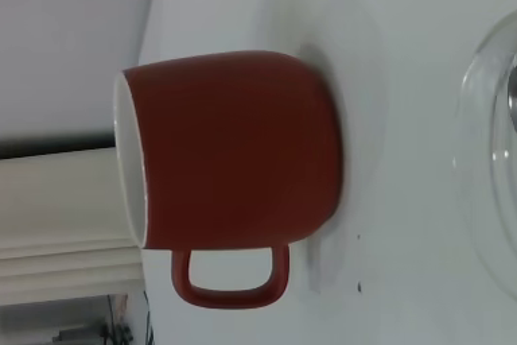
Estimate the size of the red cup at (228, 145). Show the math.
True size: about 12.5 cm
Opposite edges: (217, 55), (249, 307)
Size in the image = sqrt((249 - 217)^2 + (307 - 55)^2) = 254 px
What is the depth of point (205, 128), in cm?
33.8
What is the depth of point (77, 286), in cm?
98.2
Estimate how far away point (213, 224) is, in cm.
35.2
